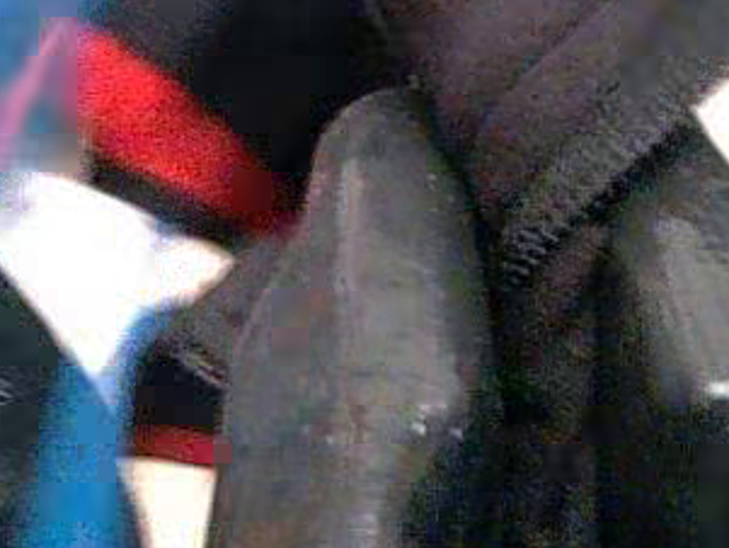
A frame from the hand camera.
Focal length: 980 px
Q: From the camera's point of view, is the point at (587, 381) more than 9 centimeters away? Write 1 for yes and 0 for no.
A: 0
Q: What's the depth to the stitched hem at pixel (565, 209)?
A: About 6.5 centimeters
Q: Range to the point at (262, 357)?
A: About 6.2 centimeters
Q: I need to know: is the point at (609, 61) over 3 centimeters from the camera? Write 1 for yes and 0 for no.
A: 1
Q: From where this photo was taken, how far away is the point at (432, 214)?
A: About 6.4 centimeters
Q: Quick check: how far is the stitched hem at pixel (565, 209) from the point at (432, 214)?
A: About 0.9 centimeters
